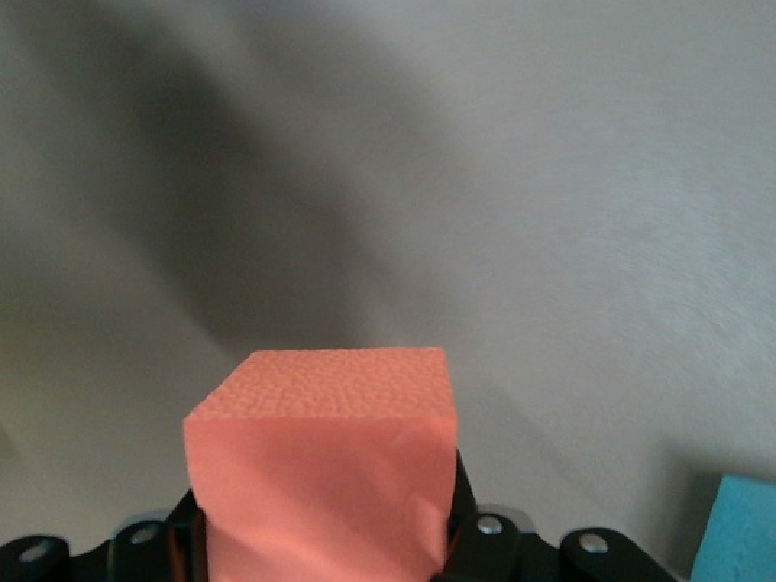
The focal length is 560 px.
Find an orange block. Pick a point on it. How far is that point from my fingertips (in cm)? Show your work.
Where the fingertips would meet: pixel (337, 474), depth ≈ 16.4 cm
Orange block: pixel (320, 452), depth ≈ 11.7 cm
Forward = object depth − fingertip depth = 11.7 − 16.4 = -4.7 cm
Right of the fingertips ≈ 0.0 cm
Down from the fingertips ≈ -2.2 cm
Straight-line distance = √(forward² + right² + down²) = √((-4.7)² + 0.0² + (-2.2)²) = 5.2 cm
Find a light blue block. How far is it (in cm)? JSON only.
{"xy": [765, 561], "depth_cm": 20.7}
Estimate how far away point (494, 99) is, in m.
0.227
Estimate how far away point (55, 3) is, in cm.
25.1
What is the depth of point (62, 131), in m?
0.263
